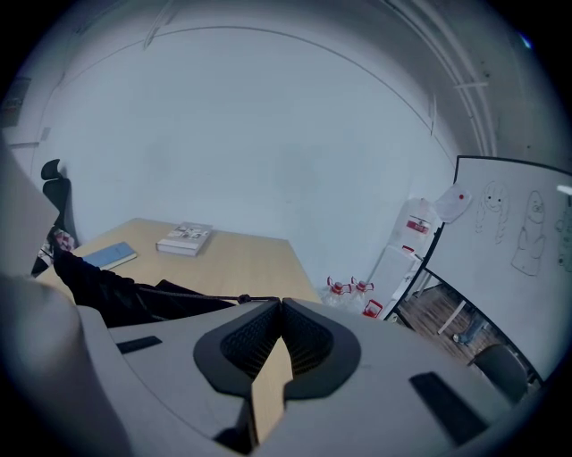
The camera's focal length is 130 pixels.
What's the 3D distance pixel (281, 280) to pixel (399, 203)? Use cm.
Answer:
113.2 cm
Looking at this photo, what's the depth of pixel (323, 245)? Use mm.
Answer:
866 mm
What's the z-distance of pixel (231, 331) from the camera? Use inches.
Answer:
2.2 in
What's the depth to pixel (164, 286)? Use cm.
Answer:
26.5 cm
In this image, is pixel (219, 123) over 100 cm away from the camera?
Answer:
No
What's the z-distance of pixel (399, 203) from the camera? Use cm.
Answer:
89.5 cm
